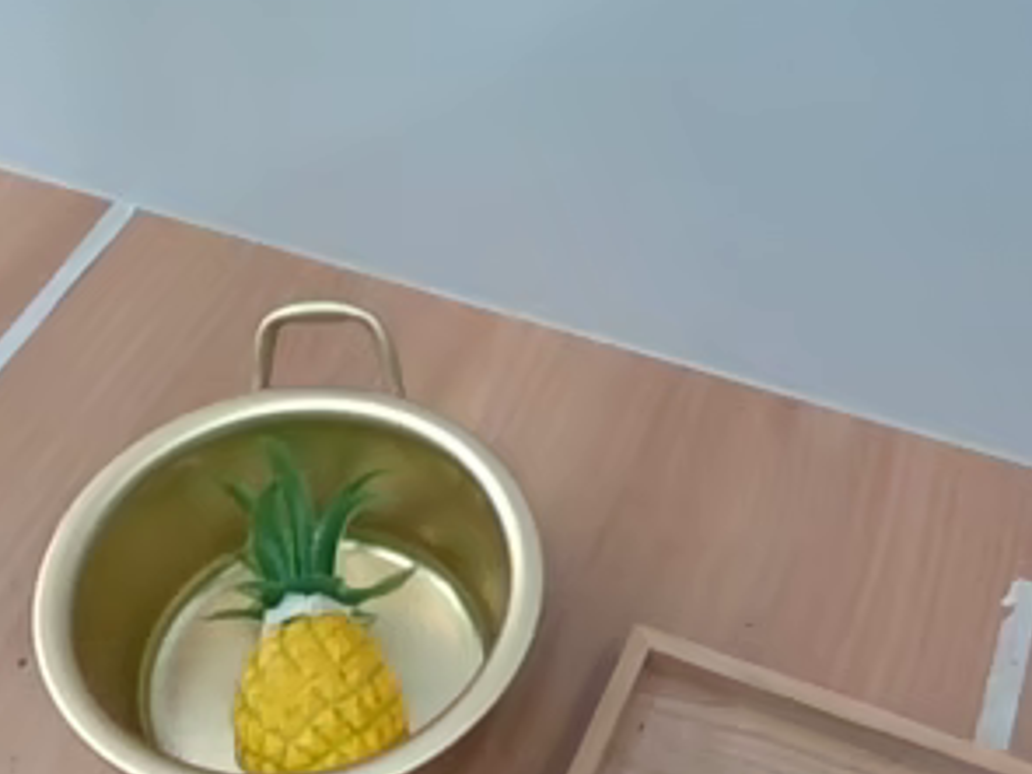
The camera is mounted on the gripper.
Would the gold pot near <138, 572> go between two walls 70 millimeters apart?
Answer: Nope
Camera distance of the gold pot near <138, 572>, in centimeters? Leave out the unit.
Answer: 49.0
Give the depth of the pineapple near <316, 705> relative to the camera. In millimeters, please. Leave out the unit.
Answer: 430
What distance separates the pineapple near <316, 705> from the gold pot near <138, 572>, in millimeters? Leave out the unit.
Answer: 103
